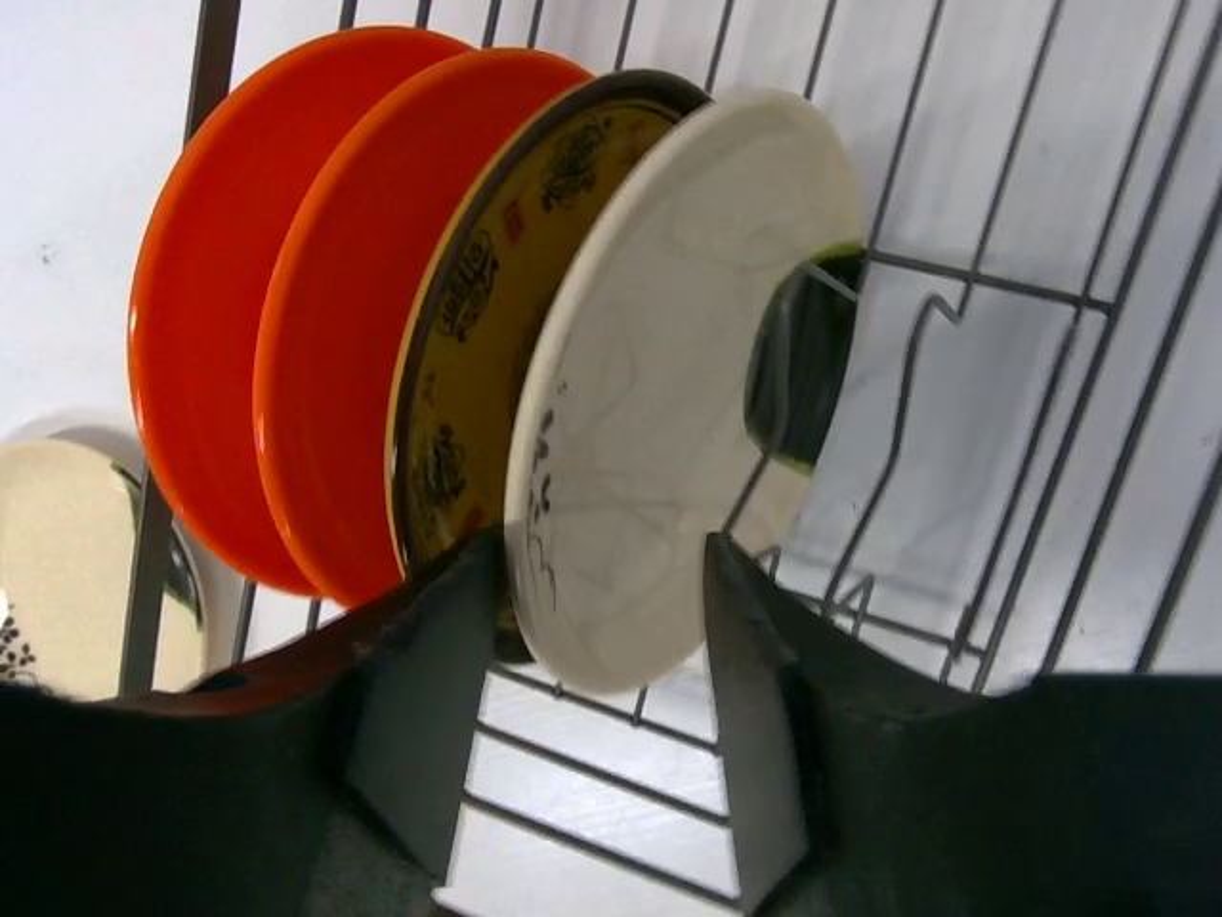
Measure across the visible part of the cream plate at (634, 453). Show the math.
Actual size ~ 12.7 cm
Opposite edges: (550, 666), (776, 92)
Apparent size = sqrt((776 - 550)**2 + (666 - 92)**2) = 617 px
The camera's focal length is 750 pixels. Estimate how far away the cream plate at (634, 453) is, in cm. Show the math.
Depth = focal length * actual size / apparent size = 750 * 12.7 / 617 = 15.4 cm
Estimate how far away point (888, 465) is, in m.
0.245
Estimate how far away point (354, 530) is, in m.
0.157
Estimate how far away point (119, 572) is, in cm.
33.1
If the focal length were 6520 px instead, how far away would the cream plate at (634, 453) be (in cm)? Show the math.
Depth = focal length * actual size / apparent size = 6520 * 12.7 / 617 = 134.2 cm
